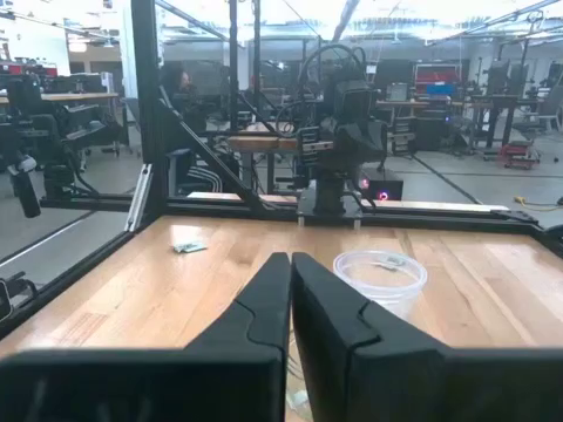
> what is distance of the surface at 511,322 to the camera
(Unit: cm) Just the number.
45.2
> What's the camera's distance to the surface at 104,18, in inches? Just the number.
178.9
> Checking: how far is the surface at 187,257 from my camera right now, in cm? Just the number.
59.9
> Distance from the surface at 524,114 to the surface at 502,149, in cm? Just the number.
53.9
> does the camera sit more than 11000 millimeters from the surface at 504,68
Nope
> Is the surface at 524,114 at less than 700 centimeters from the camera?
Yep
